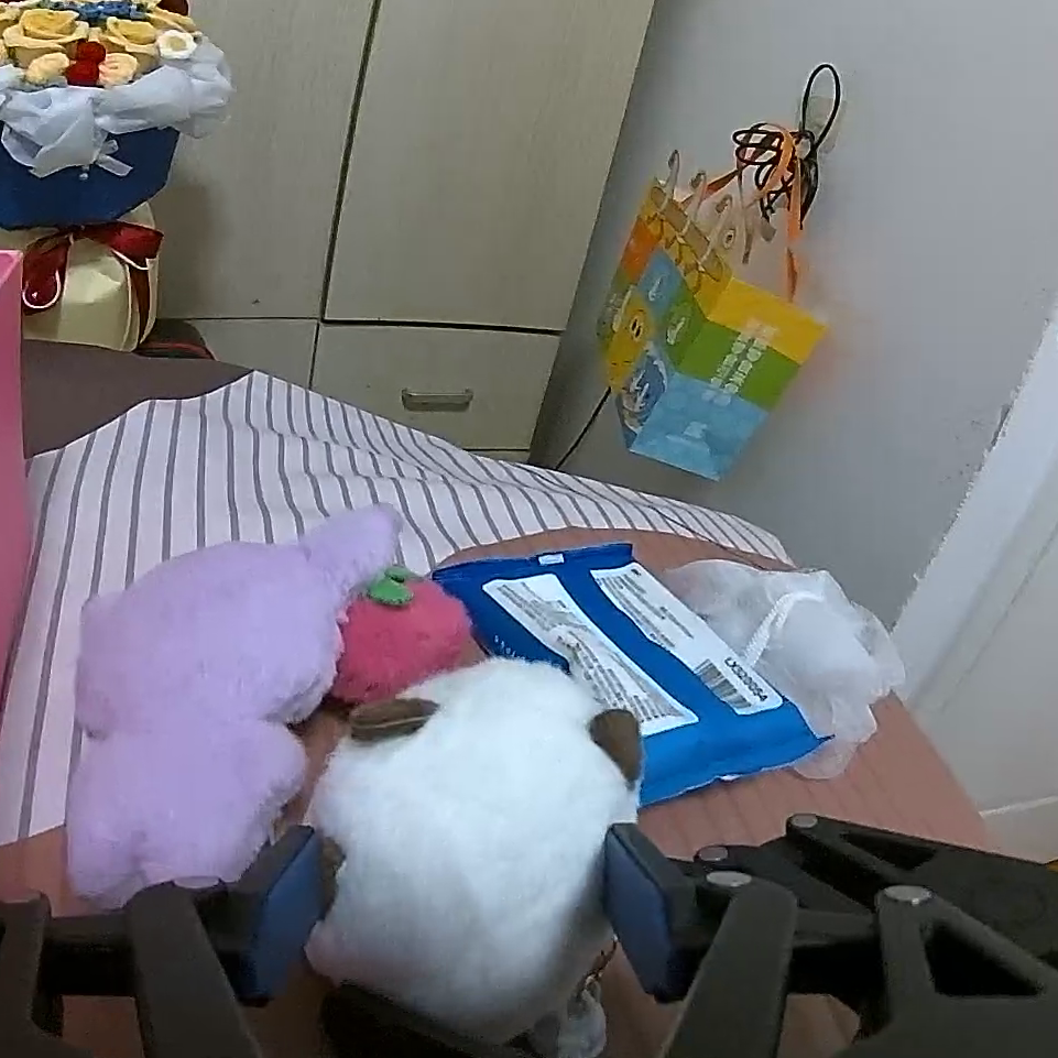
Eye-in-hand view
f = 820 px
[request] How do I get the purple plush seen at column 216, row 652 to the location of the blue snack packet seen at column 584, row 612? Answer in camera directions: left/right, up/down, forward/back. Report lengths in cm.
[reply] Right: 10.3 centimeters, up: 1.4 centimeters, forward: 9.1 centimeters.
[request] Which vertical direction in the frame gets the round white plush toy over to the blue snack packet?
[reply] Up.
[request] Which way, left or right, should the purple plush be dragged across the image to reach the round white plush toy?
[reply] Right.
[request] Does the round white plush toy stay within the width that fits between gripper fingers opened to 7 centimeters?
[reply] Yep.
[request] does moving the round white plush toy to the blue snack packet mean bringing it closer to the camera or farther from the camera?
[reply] Farther.
